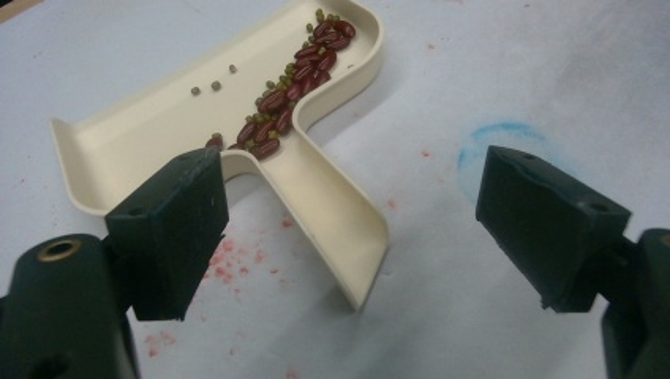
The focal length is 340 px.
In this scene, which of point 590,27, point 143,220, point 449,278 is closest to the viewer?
point 143,220

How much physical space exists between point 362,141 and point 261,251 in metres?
0.07

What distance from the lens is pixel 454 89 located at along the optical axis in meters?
0.17

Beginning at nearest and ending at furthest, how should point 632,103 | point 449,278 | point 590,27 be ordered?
point 449,278 < point 632,103 < point 590,27

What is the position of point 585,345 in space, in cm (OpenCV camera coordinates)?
(8.1, 5.0, 11.0)

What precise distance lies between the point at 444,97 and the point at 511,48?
0.156 ft

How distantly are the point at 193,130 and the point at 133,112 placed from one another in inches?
1.84

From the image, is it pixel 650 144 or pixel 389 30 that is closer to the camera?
pixel 650 144

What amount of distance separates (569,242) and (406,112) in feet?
0.36

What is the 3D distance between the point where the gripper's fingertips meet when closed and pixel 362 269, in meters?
0.04

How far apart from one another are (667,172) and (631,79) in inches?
1.97

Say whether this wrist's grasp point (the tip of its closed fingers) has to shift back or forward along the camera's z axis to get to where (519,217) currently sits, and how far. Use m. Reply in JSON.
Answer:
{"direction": "back", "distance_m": 0.021}

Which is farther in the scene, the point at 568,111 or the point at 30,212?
the point at 30,212

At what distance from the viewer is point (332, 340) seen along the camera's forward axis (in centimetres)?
12.3

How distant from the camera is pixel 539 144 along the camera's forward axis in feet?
0.48

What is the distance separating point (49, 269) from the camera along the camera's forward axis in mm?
61

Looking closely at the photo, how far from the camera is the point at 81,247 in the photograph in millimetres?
67

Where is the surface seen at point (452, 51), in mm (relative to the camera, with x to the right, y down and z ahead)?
(63, -75, 184)

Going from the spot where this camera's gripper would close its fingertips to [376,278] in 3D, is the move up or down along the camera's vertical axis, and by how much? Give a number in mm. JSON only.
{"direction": "down", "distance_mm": 39}

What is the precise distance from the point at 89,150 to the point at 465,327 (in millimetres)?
209

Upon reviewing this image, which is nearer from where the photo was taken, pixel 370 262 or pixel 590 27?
pixel 370 262

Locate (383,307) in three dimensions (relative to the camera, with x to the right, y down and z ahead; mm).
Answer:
(18, 43, 126)

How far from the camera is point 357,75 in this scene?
0.17 metres

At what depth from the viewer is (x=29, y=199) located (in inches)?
7.26

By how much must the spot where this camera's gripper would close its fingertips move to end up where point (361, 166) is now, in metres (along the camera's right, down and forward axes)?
(0.007, -0.006, 0.051)

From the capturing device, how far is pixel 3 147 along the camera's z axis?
210mm

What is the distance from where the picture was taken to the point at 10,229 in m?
0.18
